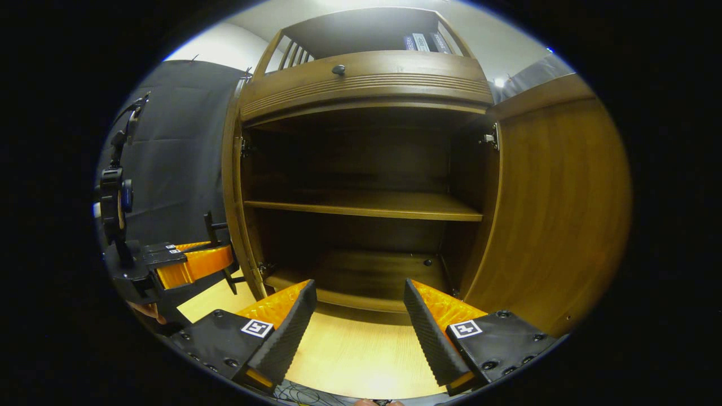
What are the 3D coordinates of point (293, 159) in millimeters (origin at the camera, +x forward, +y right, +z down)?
(587, -245, -193)

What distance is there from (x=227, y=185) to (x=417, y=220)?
2.020 ft

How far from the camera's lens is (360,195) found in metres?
0.482

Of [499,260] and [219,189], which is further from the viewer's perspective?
[219,189]

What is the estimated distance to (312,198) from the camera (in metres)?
0.433

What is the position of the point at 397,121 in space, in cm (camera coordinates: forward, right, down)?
(44.8, 10.0, -27.3)

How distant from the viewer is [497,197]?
0.227 meters

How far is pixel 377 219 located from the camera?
683mm

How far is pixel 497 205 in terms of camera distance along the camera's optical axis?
0.229 m

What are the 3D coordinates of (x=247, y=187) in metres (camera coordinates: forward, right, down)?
(0.398, -0.295, -0.059)

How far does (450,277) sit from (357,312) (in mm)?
309

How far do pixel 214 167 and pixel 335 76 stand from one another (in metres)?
0.915

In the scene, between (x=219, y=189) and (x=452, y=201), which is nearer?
(x=452, y=201)

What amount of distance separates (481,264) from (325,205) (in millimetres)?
327

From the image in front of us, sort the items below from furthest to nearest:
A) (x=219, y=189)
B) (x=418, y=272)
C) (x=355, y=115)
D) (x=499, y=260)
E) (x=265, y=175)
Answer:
(x=219, y=189) > (x=418, y=272) > (x=265, y=175) > (x=355, y=115) > (x=499, y=260)

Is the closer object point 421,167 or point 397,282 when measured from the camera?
point 397,282

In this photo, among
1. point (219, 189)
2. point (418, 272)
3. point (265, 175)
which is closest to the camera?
point (265, 175)

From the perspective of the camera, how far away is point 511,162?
184 mm

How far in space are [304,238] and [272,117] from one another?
0.555m

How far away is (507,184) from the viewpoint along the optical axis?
0.200 m

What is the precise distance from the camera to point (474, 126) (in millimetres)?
298

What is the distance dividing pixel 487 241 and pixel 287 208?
0.391 m

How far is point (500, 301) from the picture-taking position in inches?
6.87
